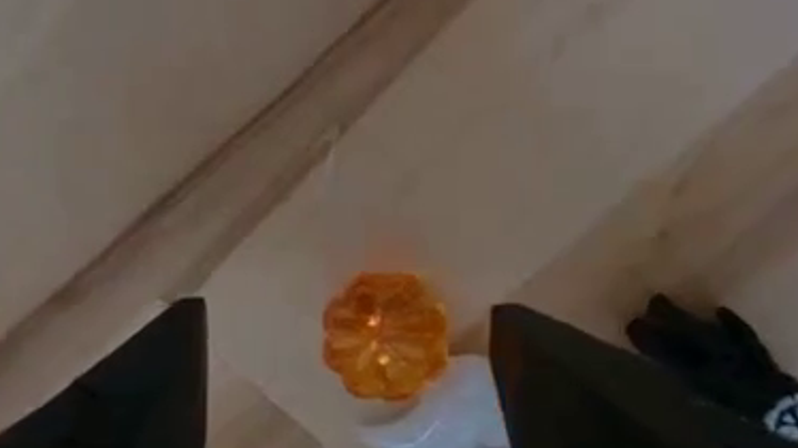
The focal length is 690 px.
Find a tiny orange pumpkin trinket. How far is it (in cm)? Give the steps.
Location: (387, 314)
Endpoints: (385, 274), (385, 397)
Apparent size = 397 - 274 = 123 px
True size ~ 2.2 cm
Depth = focal length * true size / apparent size = 690 * 2.2 / 123 = 12.3 cm
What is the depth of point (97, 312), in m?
0.131
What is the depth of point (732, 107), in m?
0.110
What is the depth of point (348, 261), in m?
0.124
